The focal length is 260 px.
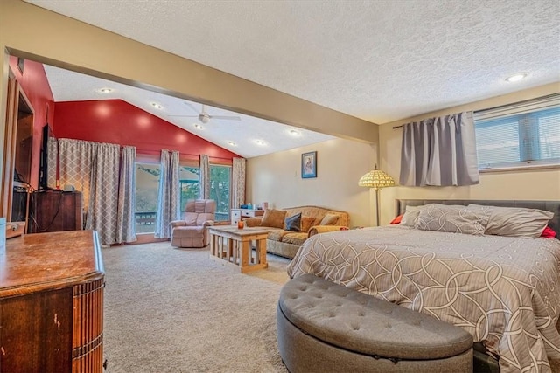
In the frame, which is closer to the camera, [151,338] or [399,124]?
[151,338]

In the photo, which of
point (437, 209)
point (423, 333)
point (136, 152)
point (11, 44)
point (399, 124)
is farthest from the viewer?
point (136, 152)

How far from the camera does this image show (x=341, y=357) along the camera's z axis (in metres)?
1.37

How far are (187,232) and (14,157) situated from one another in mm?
3598

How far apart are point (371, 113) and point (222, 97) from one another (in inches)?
95.1

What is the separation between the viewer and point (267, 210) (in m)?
5.79

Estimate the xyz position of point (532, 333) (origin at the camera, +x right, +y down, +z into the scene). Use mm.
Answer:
(1268, 738, 1325)

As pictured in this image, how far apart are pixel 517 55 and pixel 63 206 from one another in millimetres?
5306

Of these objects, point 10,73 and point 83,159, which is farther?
point 83,159

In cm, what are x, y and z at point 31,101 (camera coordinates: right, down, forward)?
(-291, -99, 309)

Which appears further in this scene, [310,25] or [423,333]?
[310,25]

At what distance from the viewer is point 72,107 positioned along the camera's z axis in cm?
559

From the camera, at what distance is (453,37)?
217 cm

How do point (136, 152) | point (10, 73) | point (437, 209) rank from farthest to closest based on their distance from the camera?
point (136, 152), point (437, 209), point (10, 73)

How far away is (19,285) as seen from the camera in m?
0.75

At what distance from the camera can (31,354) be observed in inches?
29.5

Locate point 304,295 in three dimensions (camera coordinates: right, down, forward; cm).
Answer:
(17, 78, 187)

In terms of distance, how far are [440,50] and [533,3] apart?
0.62 metres

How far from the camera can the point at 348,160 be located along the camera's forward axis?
5137 mm

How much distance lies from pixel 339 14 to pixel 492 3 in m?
1.03

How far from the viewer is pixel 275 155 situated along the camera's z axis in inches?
275

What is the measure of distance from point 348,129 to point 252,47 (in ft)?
7.33

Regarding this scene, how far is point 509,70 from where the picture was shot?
268 centimetres
